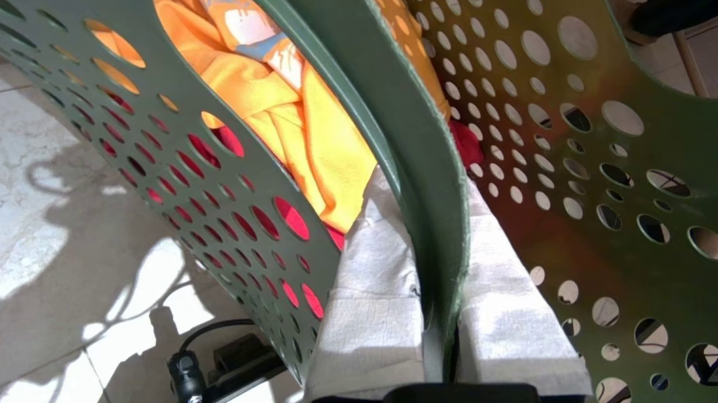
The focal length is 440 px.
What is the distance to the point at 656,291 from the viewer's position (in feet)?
0.61

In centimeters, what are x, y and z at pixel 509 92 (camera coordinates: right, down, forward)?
(8.2, -6.0, 23.8)

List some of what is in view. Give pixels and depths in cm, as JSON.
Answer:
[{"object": "green wall", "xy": [625, 214], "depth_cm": 18.9}]

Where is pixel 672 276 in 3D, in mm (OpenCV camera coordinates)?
(130, 31, 177)

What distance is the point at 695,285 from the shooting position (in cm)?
16.9

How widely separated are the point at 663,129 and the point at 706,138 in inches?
0.67

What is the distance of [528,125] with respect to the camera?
0.751ft

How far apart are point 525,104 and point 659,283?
0.11m

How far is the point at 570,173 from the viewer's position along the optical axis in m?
0.21

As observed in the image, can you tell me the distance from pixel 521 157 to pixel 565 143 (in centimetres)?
3.5

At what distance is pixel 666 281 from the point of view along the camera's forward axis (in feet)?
0.59

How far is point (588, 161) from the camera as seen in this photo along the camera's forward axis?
7.83 inches

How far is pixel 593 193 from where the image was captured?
0.20 m

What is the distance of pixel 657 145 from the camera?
167 mm
